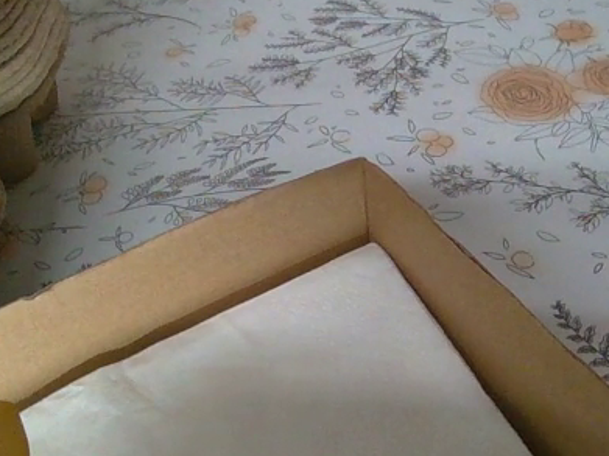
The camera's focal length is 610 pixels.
1. With the point at (419, 340) as zero, what's the depth of the point at (133, 98) (inches)?
5.2
2. With the point at (239, 206) as zero, what's the depth of the point at (201, 70) (inches)?
5.7
3. With the point at (555, 392) as zero, what's the depth of the point at (454, 98) (inches)?
5.4
4. So how far away from us is the point at (455, 260) in this picture (inches)?
5.8
